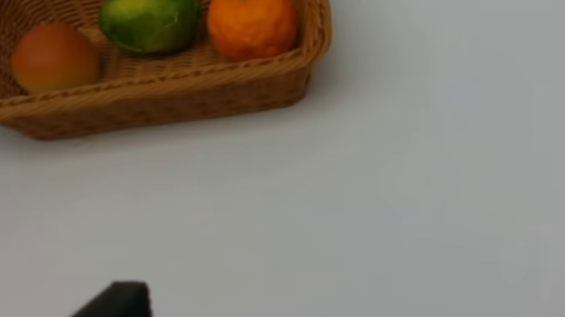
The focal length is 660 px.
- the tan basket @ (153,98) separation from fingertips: 42.5 centimeters
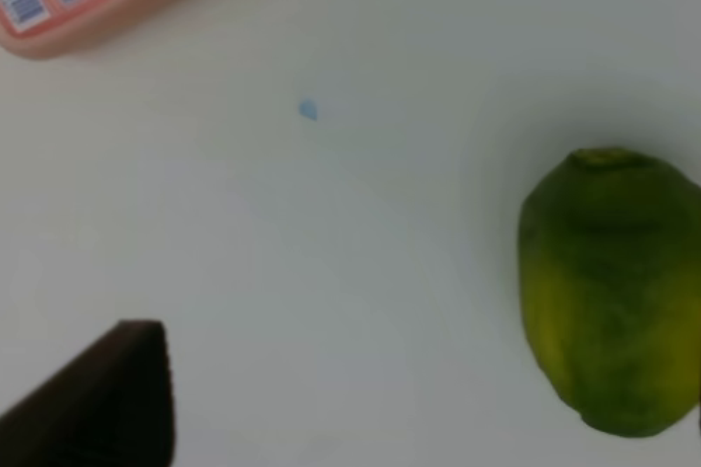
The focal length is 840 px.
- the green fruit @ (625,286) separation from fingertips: 12.1 centimeters
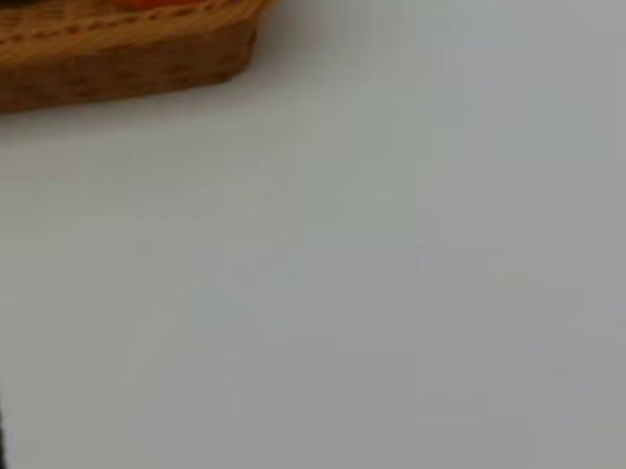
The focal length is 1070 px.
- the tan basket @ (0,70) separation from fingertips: 42.5 centimeters
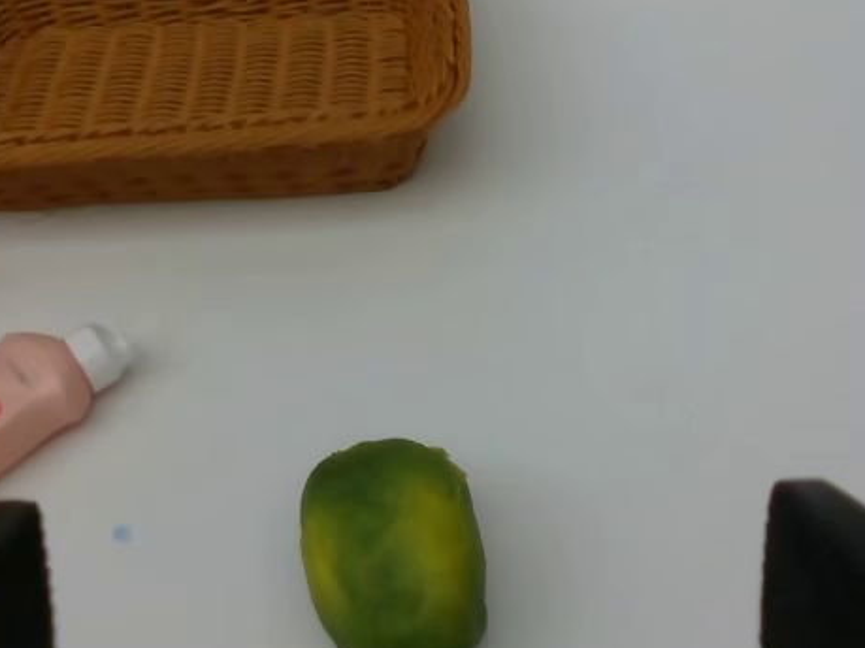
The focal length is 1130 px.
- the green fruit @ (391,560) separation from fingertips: 24.5 centimeters
